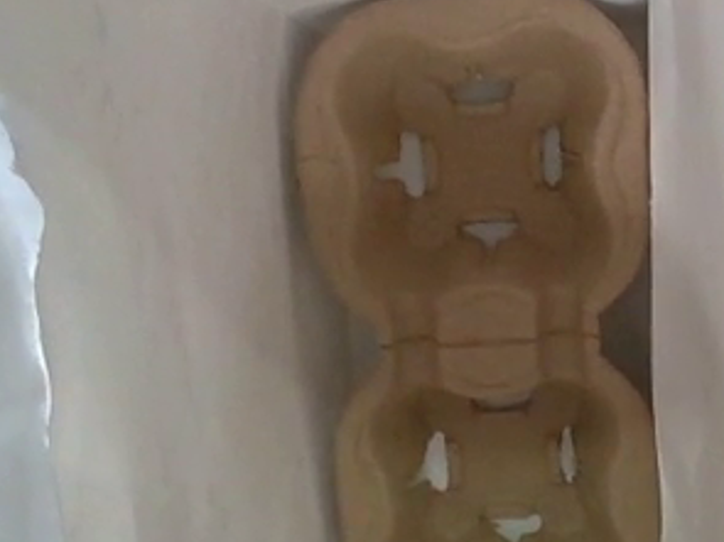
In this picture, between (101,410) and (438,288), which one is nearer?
(101,410)

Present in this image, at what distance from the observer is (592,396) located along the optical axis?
0.310m

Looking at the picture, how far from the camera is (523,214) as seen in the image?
1.096 ft

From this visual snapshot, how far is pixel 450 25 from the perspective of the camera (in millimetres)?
286

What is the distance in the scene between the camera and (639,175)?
0.281m

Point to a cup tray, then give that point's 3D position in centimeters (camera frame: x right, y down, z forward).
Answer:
(477, 329), at (3.7, 1.9, 30.1)

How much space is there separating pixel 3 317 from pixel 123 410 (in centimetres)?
4.1

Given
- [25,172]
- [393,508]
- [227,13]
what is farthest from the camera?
[393,508]

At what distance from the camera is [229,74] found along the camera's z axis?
24.4 cm

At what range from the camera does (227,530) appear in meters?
0.229

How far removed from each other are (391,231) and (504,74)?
0.063m

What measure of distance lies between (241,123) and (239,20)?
0.025 meters

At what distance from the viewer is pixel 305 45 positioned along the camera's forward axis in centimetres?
30.3

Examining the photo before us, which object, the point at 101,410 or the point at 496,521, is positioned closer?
the point at 101,410

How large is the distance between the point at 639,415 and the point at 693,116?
0.102m

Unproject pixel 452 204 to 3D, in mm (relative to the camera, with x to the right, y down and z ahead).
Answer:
(32, -23, 338)

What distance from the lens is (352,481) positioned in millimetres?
317

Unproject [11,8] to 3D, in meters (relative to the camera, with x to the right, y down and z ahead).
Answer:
(-0.047, -0.035, 0.142)
